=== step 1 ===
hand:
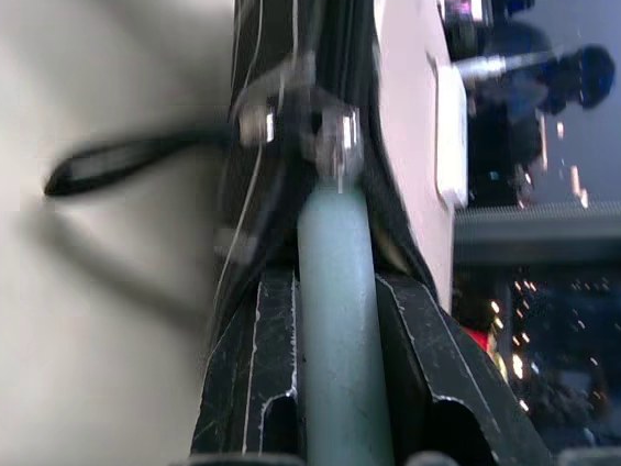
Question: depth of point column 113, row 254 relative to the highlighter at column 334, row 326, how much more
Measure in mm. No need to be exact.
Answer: 66 mm.

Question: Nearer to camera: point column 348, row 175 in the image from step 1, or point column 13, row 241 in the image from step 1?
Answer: Point column 348, row 175 in the image from step 1.

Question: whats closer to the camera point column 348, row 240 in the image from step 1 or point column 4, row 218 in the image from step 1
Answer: Point column 348, row 240 in the image from step 1.

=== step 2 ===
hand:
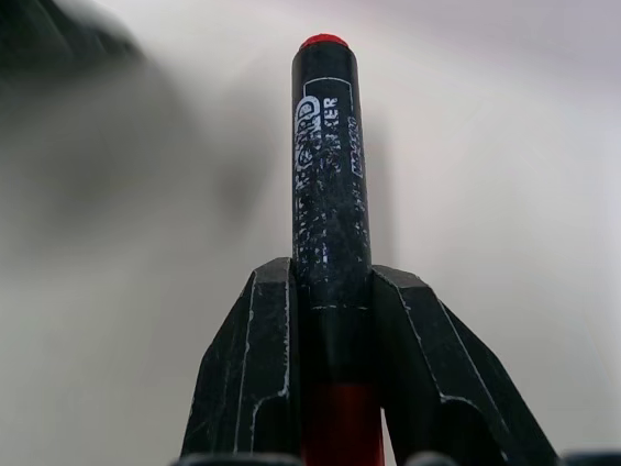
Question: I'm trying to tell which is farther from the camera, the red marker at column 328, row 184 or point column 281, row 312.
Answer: The red marker at column 328, row 184.

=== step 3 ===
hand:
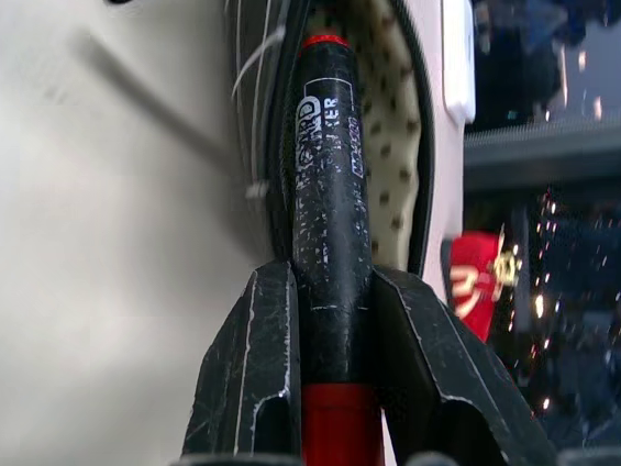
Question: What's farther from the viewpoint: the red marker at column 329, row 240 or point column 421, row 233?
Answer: Point column 421, row 233.

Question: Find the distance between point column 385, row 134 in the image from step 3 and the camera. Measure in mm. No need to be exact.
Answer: 147 mm.

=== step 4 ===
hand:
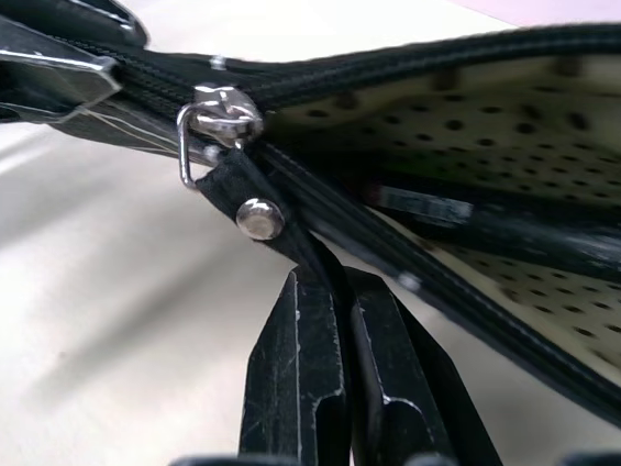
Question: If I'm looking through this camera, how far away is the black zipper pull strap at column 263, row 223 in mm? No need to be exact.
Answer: 77 mm.

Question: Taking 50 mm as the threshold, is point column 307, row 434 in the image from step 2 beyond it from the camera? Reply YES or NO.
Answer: YES.

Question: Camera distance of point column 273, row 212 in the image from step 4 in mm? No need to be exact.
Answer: 76 mm.

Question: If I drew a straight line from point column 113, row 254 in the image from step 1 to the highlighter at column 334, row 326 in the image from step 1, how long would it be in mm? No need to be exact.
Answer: 94 mm.

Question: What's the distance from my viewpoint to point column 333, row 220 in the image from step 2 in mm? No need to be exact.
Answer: 95 mm.

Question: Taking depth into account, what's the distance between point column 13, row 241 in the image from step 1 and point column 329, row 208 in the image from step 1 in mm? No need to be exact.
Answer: 92 mm.

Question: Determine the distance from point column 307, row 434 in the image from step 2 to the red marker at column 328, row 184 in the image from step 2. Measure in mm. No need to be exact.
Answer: 52 mm.

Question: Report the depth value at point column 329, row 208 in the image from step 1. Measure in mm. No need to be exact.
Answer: 79 mm.

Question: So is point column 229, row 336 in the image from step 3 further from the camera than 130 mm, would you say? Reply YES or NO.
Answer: NO.

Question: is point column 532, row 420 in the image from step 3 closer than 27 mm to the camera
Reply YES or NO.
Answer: NO.

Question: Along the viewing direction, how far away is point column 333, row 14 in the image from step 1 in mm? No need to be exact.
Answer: 88 mm.

